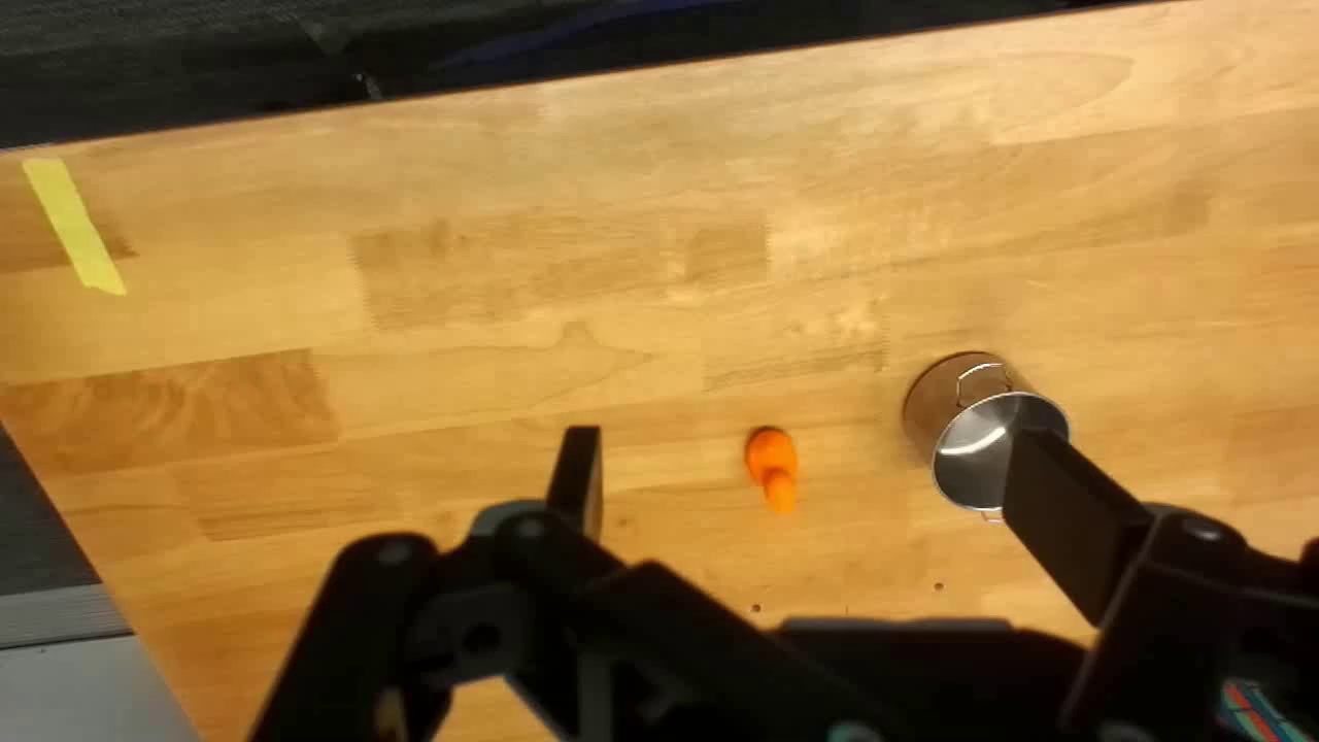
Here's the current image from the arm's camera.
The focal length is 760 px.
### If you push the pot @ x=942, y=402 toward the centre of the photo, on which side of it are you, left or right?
right

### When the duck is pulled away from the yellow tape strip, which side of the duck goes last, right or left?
left

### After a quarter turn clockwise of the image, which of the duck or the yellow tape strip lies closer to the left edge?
the duck

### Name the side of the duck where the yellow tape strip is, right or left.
left

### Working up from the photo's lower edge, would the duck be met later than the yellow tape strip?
no

